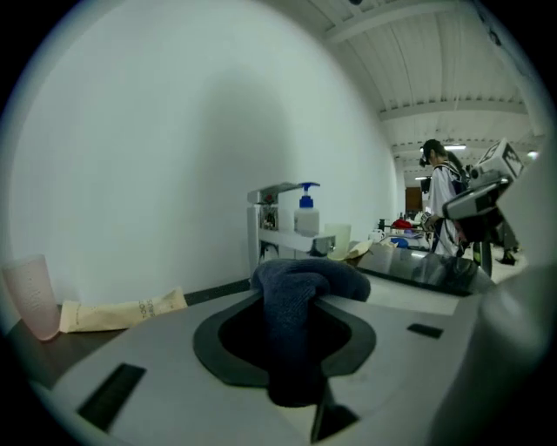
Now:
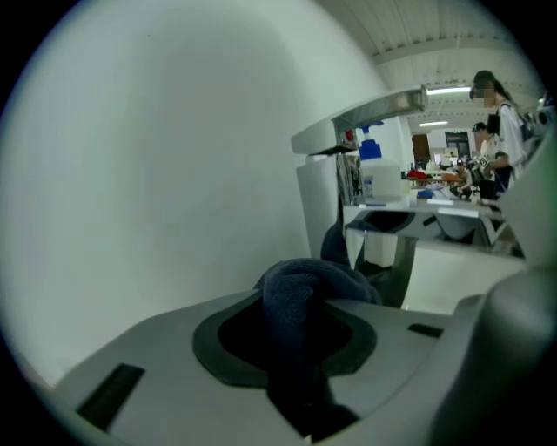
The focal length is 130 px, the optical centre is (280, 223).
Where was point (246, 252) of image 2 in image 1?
[215, 245]
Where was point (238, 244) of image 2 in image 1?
[212, 239]
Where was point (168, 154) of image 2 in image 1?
[190, 186]
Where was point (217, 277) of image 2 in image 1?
[195, 253]
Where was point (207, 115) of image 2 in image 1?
[213, 169]
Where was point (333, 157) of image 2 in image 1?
[258, 205]
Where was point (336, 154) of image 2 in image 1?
[260, 204]
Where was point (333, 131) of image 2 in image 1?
[259, 194]
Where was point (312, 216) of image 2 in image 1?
[249, 232]
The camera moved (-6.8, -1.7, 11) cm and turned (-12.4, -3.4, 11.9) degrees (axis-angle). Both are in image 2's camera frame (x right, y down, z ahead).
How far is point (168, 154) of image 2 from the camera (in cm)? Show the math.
Match in image 1: (190, 186)
Lens distortion: too large to triangulate
Depth by eye ≈ 8.0 cm
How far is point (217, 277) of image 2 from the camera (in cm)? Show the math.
Match in image 1: (195, 253)
Lens distortion: too large to triangulate
Depth by eye ≈ 11.9 cm
